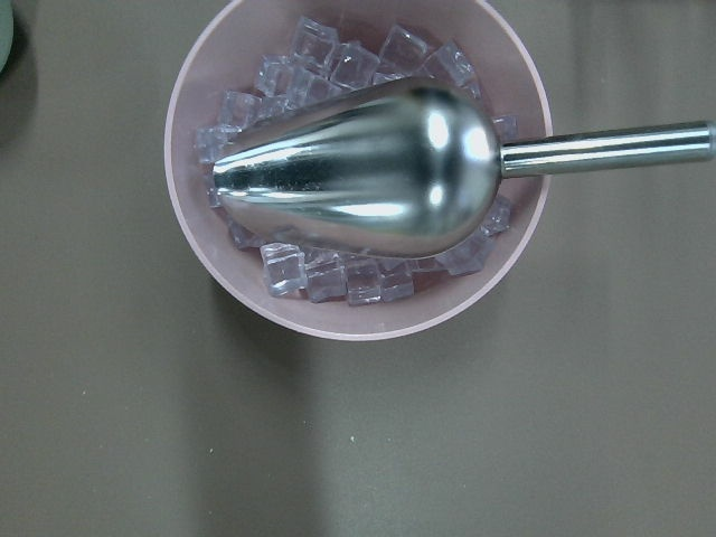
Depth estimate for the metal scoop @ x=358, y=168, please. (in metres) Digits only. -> 0.255
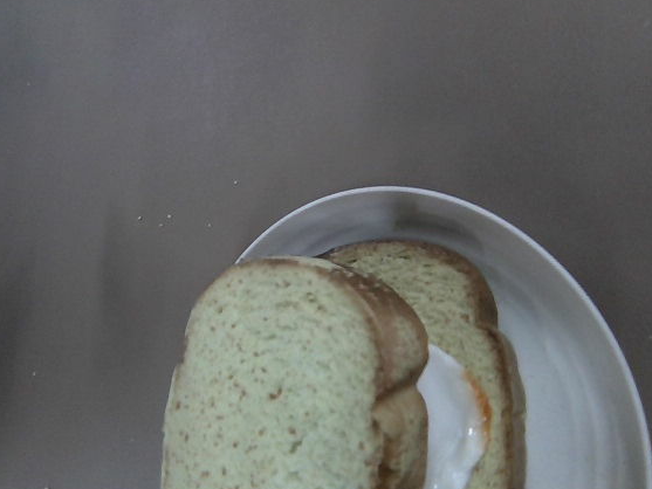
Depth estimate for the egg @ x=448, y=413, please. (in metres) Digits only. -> 0.176
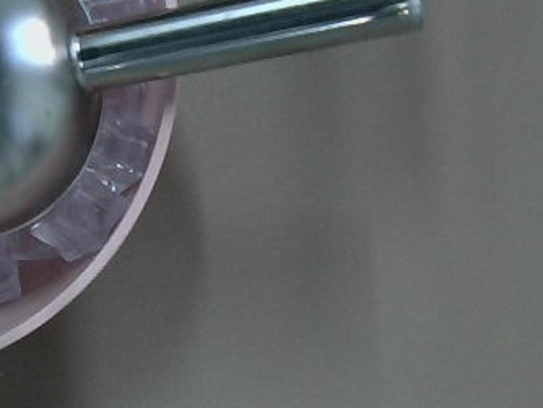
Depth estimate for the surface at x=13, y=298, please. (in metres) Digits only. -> 0.269
